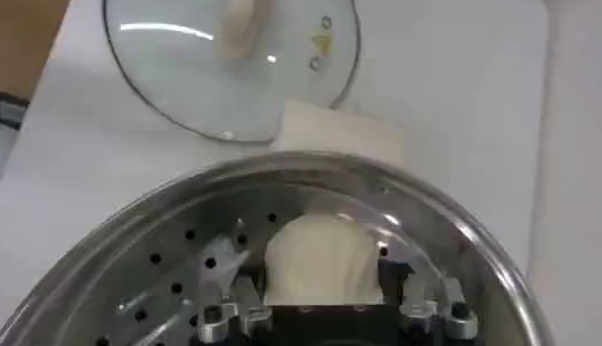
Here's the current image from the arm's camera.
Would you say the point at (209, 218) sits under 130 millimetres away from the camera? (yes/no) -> No
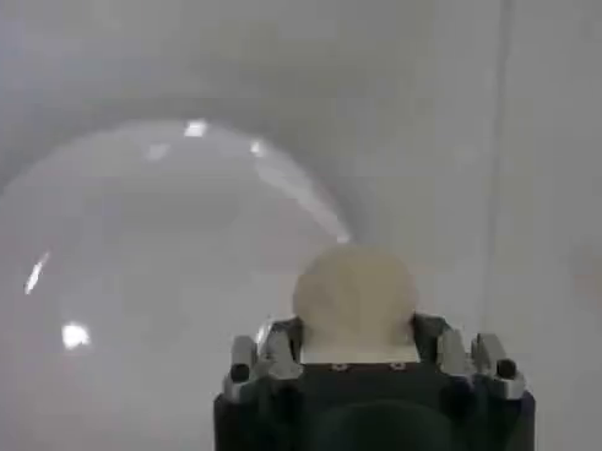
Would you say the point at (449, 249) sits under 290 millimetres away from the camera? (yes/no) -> No
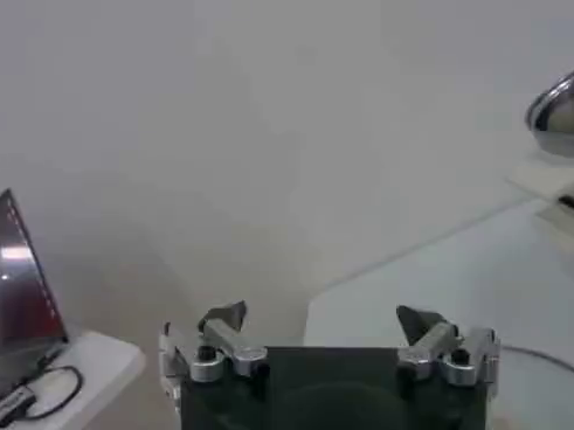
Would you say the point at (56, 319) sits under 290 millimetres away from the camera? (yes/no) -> No
